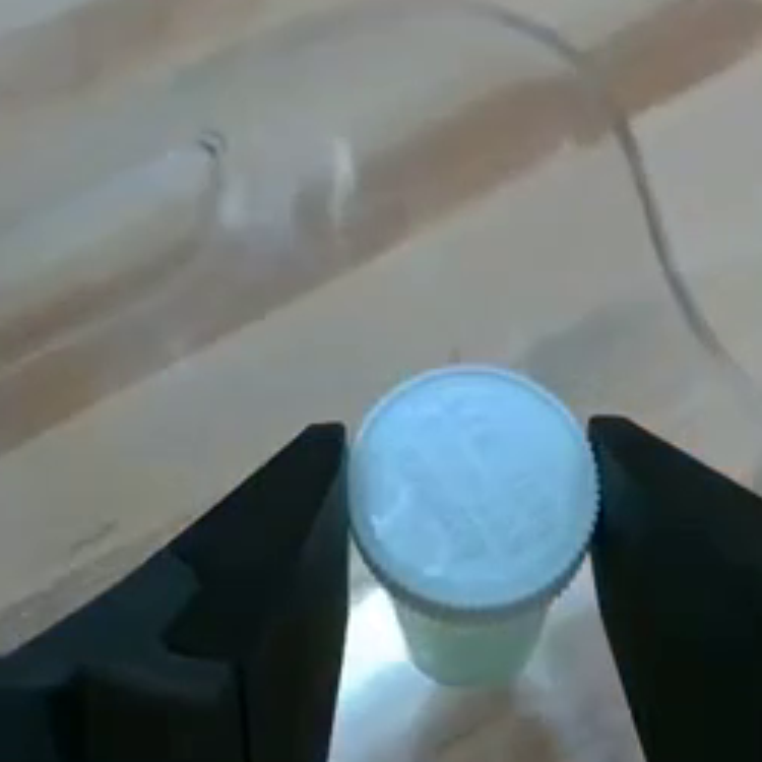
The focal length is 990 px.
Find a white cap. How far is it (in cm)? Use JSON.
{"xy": [473, 480], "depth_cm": 9.5}
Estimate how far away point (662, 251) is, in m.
0.24
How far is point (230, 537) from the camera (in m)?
0.08
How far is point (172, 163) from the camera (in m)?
0.27
